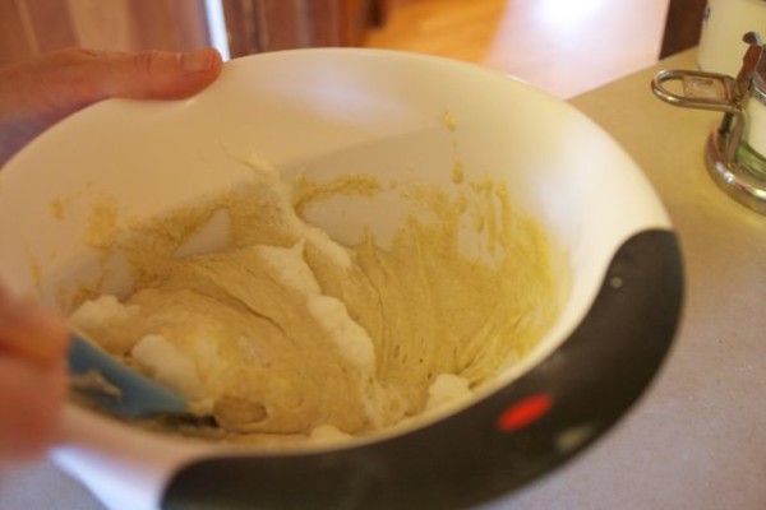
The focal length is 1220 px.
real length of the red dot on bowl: 2 cm
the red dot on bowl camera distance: 44 cm
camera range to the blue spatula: 51 cm
